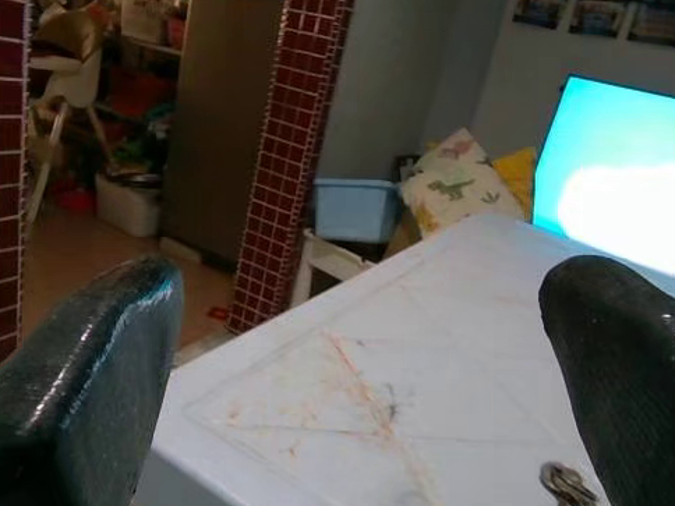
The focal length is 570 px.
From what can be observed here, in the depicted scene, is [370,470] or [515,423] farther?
[515,423]

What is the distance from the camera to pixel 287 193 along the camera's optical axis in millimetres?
1574

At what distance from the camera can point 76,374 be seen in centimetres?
6.1

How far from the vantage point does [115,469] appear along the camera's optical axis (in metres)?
0.07

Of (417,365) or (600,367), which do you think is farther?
(417,365)

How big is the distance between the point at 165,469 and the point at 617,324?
24.8 centimetres

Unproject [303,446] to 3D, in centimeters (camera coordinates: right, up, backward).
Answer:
(-1.9, -10.4, -30.3)

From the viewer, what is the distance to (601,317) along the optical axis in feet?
0.28

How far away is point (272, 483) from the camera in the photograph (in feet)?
0.90

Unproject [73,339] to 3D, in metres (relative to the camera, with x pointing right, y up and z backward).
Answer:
(-0.031, -0.010, -0.066)

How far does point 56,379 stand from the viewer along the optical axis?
0.06 m

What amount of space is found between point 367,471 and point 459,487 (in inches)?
1.96

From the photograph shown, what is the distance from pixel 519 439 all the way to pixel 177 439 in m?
0.21

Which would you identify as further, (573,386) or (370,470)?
(370,470)

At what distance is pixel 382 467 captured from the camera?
11.87 inches

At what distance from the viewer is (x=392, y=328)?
459 millimetres
